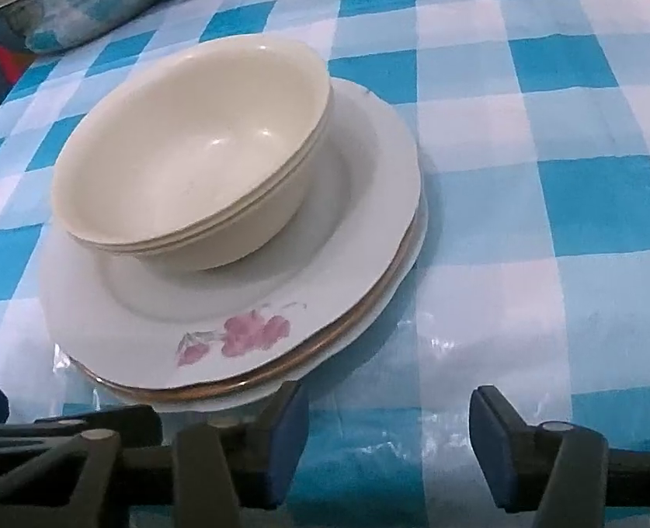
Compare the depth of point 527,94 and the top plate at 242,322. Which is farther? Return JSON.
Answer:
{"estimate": "point 527,94"}
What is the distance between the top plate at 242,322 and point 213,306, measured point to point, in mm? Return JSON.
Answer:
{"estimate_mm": 20}
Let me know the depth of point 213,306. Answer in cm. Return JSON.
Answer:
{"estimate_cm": 21.7}
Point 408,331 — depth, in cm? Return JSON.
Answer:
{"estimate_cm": 21.8}
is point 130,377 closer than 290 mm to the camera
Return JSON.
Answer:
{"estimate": true}
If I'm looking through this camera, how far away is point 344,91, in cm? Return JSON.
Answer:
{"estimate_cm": 27.4}
